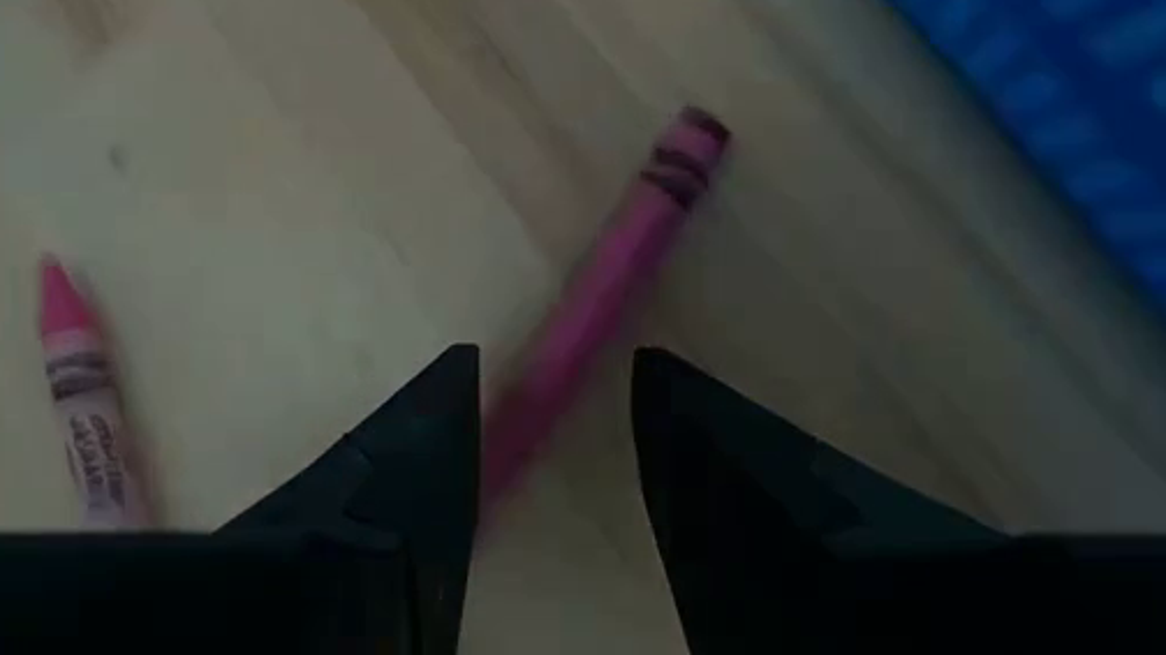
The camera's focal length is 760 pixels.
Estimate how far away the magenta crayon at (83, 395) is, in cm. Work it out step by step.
Actual size ≈ 1.0 cm
Endpoints: (54, 403), (117, 386)
Size in the image = √((117 - 54)² + (403 - 386)²) = 65 px
Depth = focal length × actual size / size in the image = 760 × 1.0 / 65 = 11.7 cm
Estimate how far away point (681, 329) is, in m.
0.114
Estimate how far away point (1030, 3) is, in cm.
8.7
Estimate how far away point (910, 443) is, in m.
0.108
